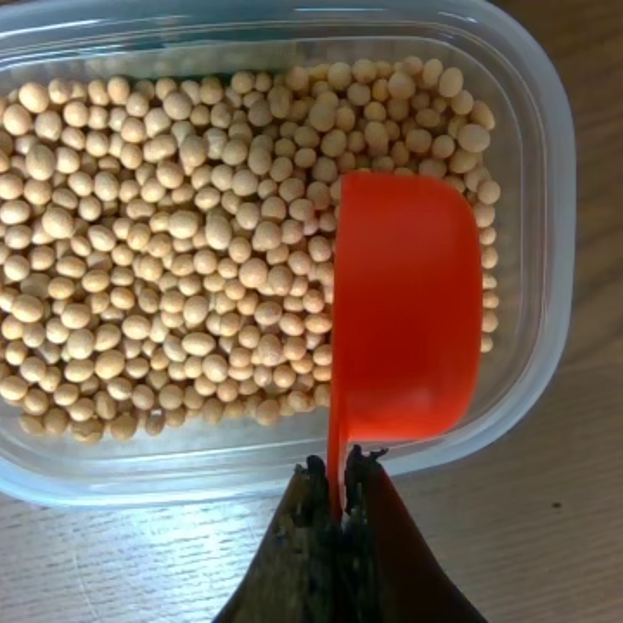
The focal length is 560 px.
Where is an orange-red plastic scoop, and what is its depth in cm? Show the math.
Location: (405, 343)
Opposite edges: (333, 342), (478, 347)
Size in the image = √((478 − 333)² + (347 − 342)²) = 145 px
Real size ≈ 2.7 cm
Distance from the camera = focal length × real size / size in the image = 560 × 2.7 / 145 = 10.4 cm
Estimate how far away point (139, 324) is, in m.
0.148
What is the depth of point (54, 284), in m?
0.140
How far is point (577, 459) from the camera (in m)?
0.242
